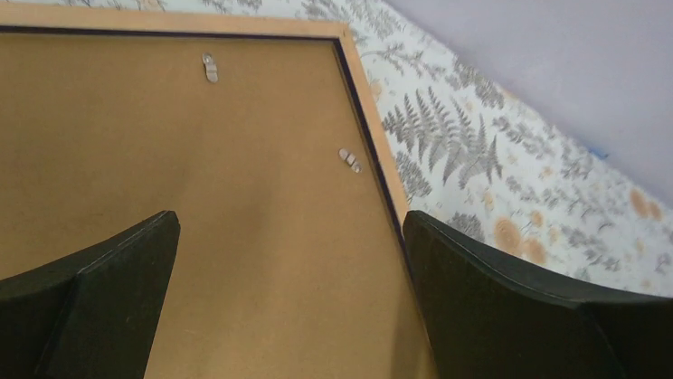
Input: From the jaws, how far left or right is the small metal clip at (210, 64), in centimetres? Count right as positive.
Output: -5.9
Input: How much farther forward along the gripper's pointing direction is the small metal clip at (210, 64) than the fingertips, in centimetres?
Output: 14.5
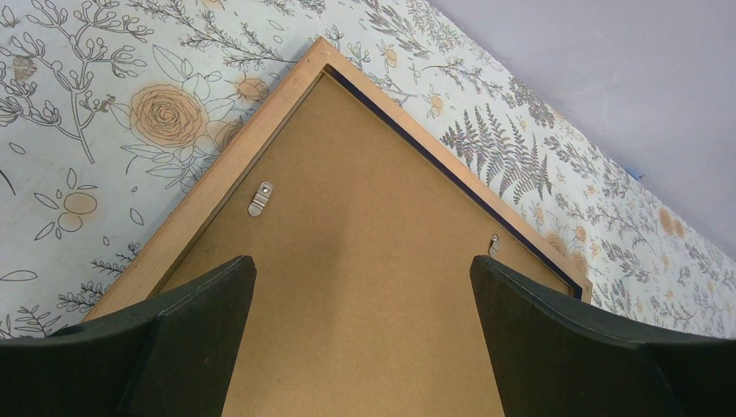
Input: From the jaws, how far left or right is the small metal clip at (261, 195), in centimetres? Count right as positive.
Output: -6.2
Input: How much farther forward along the gripper's pointing direction is the small metal clip at (261, 195) than the fingertips, in centimetres?
Output: 6.7
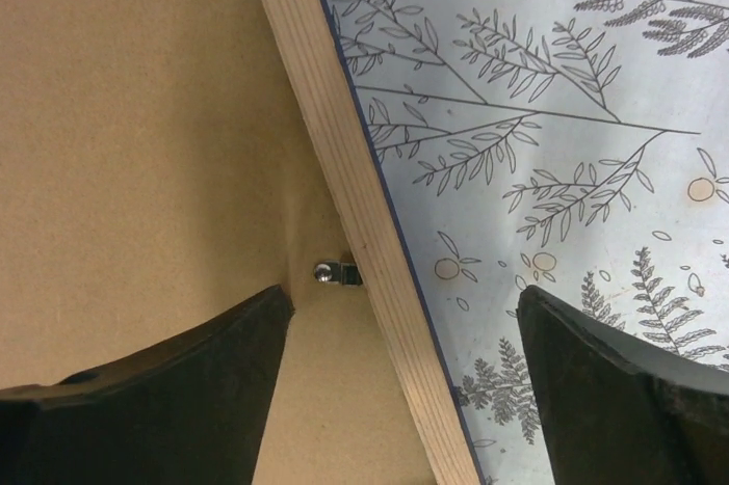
Input: From the jaws, how far left or right is the small metal clip at (333, 272), in centimetres? Count right as positive.
Output: -2.3
Input: How much farther forward along the gripper's pointing direction is the small metal clip at (333, 272) than the fingertips, in centimetres?
Output: 0.9
